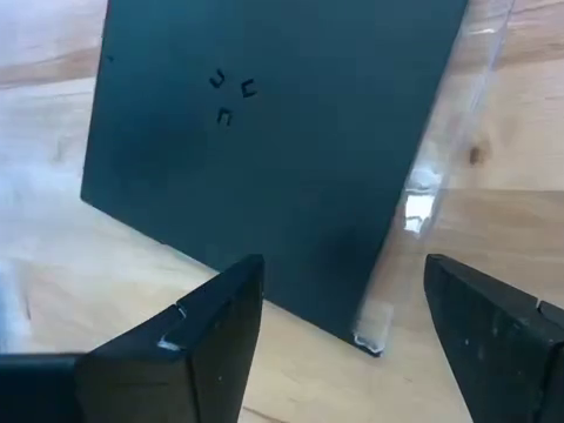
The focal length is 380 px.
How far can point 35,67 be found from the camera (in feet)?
0.630

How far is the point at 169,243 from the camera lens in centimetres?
16.9

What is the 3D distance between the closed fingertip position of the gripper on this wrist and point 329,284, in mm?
29

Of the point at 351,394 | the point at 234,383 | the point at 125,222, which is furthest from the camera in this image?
the point at 125,222

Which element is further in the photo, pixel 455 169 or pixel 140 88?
pixel 140 88

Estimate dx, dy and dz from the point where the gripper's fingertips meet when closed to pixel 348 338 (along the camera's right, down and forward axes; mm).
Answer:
(3, 26, 26)

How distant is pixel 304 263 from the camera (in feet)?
0.455

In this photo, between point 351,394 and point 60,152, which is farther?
point 60,152

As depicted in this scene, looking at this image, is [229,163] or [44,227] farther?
[44,227]

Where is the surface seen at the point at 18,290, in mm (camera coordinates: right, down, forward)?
(-148, 45, 229)

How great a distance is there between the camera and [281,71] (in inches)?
5.23

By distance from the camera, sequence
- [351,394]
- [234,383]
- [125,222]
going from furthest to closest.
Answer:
[125,222], [351,394], [234,383]

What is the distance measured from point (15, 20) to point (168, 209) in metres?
0.123

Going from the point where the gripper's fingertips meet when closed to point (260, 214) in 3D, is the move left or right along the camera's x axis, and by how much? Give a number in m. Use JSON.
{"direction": "left", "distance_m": 0.029}

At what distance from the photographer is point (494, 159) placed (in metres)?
0.104

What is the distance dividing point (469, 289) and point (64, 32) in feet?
0.641

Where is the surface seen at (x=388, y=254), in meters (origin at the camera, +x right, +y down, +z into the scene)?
(0.035, 0.014, 0.123)

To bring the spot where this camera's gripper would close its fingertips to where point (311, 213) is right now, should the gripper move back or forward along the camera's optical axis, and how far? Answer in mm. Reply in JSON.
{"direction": "forward", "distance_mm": 27}

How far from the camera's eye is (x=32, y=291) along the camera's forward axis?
0.222 meters

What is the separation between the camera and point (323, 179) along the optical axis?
13.1 centimetres

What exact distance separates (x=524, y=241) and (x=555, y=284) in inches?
0.58

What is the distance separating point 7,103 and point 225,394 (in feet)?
0.670

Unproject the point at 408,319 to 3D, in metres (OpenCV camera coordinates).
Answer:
(0.042, 0.035, 0.122)

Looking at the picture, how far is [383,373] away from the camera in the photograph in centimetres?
12.9

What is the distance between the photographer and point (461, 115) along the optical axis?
0.349ft

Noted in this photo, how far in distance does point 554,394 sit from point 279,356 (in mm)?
106

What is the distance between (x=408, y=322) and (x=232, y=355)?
0.222 ft
